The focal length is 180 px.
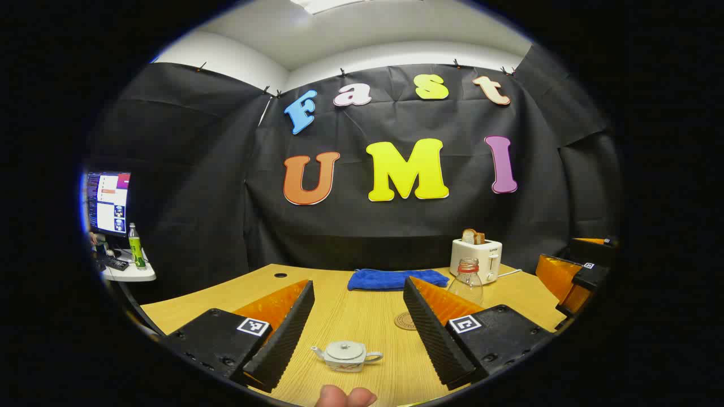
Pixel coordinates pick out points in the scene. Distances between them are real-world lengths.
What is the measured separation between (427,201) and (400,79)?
2.787ft

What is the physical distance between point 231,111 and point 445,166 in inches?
48.39

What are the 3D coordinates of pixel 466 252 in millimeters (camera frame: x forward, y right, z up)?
(505, 349, -163)

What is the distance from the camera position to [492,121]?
2.083 feet

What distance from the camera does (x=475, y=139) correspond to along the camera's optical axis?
25.51 inches

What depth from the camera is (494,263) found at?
1.374 feet

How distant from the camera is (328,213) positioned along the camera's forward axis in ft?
2.580

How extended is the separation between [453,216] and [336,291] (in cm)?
54.3

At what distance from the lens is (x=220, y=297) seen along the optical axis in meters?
0.349

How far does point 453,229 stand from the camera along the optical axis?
2.154 ft

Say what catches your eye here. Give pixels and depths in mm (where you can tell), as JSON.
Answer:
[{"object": "wood-grain table", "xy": [351, 316], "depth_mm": 370}, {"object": "round coaster", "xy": [405, 320], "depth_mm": 335}, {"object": "glossy white teapot", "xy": [347, 356]}]

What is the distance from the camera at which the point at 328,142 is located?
0.868 meters

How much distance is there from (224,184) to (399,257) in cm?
95.2

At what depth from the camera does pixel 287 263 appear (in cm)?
83.5

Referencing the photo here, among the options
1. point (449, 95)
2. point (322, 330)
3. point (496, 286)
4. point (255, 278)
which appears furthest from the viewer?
point (449, 95)

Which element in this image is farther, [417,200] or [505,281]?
[417,200]

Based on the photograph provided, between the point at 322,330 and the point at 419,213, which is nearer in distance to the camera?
the point at 322,330

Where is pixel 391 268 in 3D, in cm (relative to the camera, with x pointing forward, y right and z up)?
(71.4, 12.8, -28.4)
